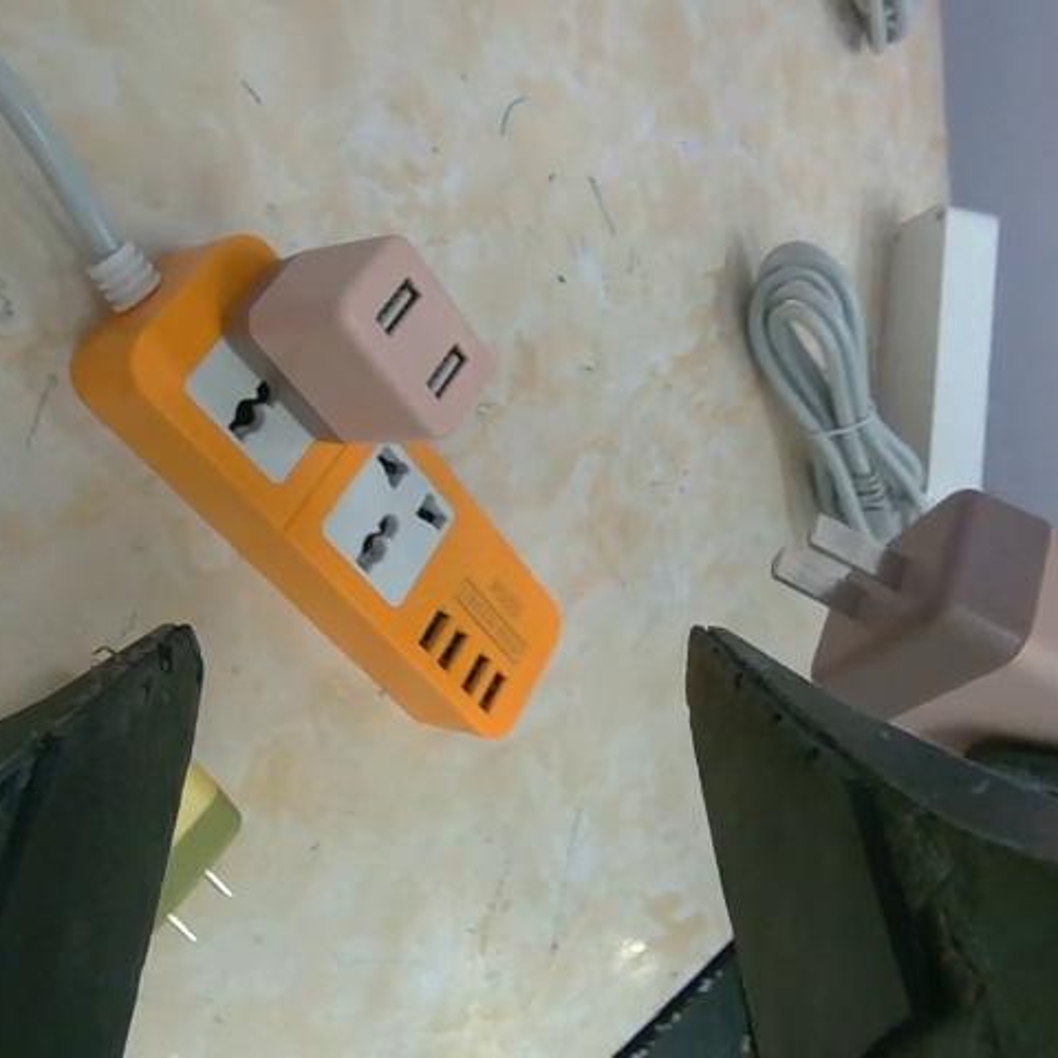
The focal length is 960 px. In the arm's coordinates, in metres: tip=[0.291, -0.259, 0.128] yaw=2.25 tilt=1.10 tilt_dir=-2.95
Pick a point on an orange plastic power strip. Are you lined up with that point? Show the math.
Orange plastic power strip: pixel (455, 644)
Where the gripper would land if lowered straight down: (128, 620)
Error right in the image ≈ 0.086 m
Error up in the image ≈ -0.009 m
Image right, in the arm's axes = (cos(yaw), sin(yaw)) = (cos(2.25), sin(2.25)) = (-0.628, 0.778)
Image up, in the arm's axes = (-sin(yaw), cos(yaw)) = (-0.778, -0.628)
Move = error right × image right + error up × image up = 0.086 × (-0.628, 0.778) + (-0.009) × (-0.778, -0.628) = (-0.047, 0.073) m
Target = tip + move = (0.291, -0.259) + (-0.047, 0.073) = (0.244, -0.186) m
Distance to move = √((-0.047)² + 0.073²) = 0.087 m
Lined up (within 0.02 m)? 0.087 ≥ 0.02, so no
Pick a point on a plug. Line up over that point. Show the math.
Plug: pixel (358, 329)
Where the gripper would land if lowered straight down: (128, 620)
Error right in the image ≈ 0.009 m
Error up in the image ≈ 0.059 m
Image right, in the arm's axes = (cos(yaw), sin(yaw)) = (cos(2.25), sin(2.25)) = (-0.628, 0.778)
Image up, in the arm's axes = (-sin(yaw), cos(yaw)) = (-0.778, -0.628)
Move = error right × image right + error up × image up = 0.009 × (-0.628, 0.778) + 0.059 × (-0.778, -0.628) = (-0.052, -0.030) m
Target = tip + move = (0.291, -0.259) + (-0.052, -0.030) = (0.239, -0.289) m
Distance to move = √((-0.052)² + (-0.030)²) = 0.060 m
Lined up already (within 0.02 m)? 0.060 ≥ 0.02, so no
